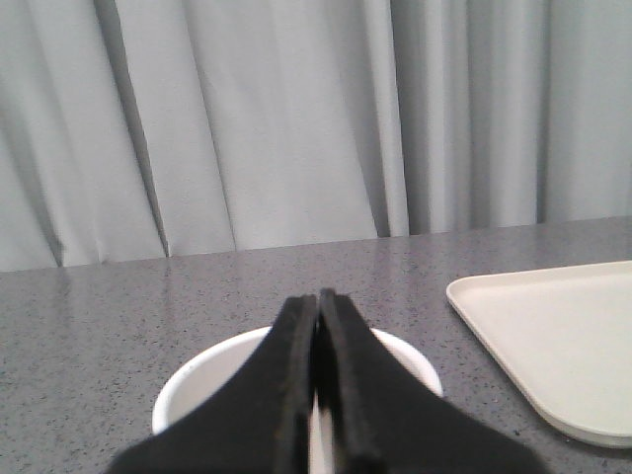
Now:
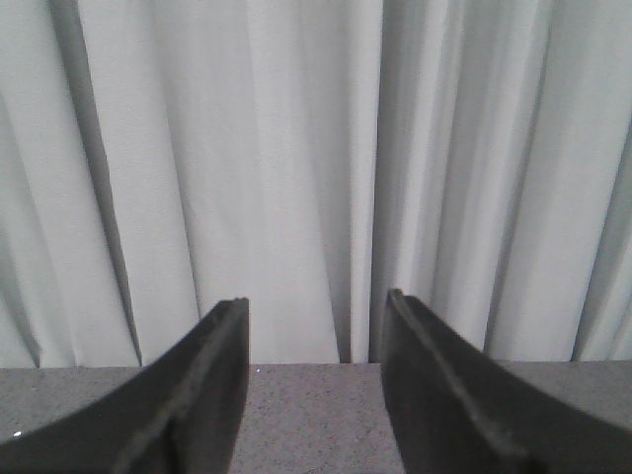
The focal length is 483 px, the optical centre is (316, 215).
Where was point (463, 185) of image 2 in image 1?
[485, 18]
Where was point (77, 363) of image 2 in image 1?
[100, 259]
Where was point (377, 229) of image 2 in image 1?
[401, 85]
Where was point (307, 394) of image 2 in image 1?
[346, 254]
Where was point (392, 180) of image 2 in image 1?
[409, 23]
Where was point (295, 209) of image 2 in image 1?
[311, 53]
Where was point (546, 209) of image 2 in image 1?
[578, 36]
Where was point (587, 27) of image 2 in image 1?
out of view
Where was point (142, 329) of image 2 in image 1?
[166, 209]
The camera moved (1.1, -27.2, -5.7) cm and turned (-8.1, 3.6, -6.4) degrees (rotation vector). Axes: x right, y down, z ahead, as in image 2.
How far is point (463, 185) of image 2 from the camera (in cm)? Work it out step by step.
Same point in image 1: (485, 18)
Lens distortion: small
Without the rotation = (485, 18) rotated by (8.1, -3.6, 6.4) degrees = (487, -41)
Shift in y = -41 - 185 = -226 px
Pixels from centre = -41 - 215 = -256 px
Depth = (focal length * move down - pixels from centre * move ahead) / shift = (483 * (-27.2) - (-256) * (-5.7)) / (-226) = (-13137.6 - 1459.2) / (-226) = -14596.8 / (-226) = 64.6 cm
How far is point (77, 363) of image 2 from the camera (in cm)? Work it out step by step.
Same point in image 1: (100, 259)
Lens distortion: small
Without the rotation = (100, 259) rotated by (8.1, -3.6, 6.4) degrees = (62, 164)
Shift in y = 164 - 363 = -199 px
Pixels from centre = 164 - 215 = -51 px
Depth = (focal length * move down - pixels from centre * move ahead) / shift = (483 * (-27.2) - (-51) * (-5.7)) / (-199) = (-13137.6 - 290.7) / (-199) = -13428.3 / (-199) = 67.5 cm
